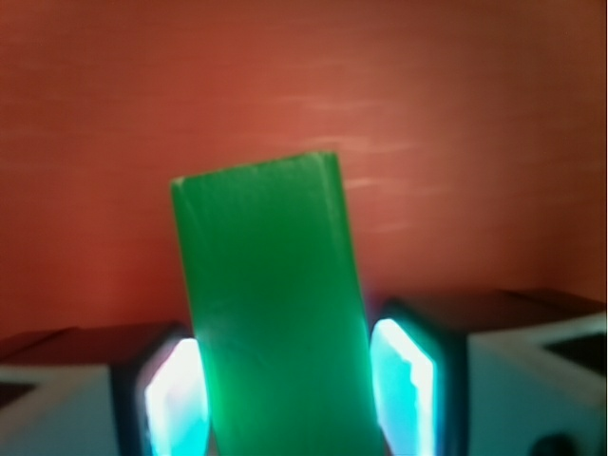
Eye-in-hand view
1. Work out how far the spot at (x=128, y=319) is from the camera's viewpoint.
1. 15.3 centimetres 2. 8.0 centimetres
2
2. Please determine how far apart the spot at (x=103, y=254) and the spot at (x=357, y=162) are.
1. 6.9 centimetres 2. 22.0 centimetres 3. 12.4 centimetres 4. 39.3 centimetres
1
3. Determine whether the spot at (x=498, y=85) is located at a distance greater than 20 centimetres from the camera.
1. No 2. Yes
1
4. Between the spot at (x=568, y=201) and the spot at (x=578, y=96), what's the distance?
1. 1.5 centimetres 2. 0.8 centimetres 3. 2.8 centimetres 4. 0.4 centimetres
3
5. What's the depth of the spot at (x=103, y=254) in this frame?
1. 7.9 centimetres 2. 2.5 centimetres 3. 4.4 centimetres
1
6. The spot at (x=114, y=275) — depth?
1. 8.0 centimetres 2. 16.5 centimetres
1
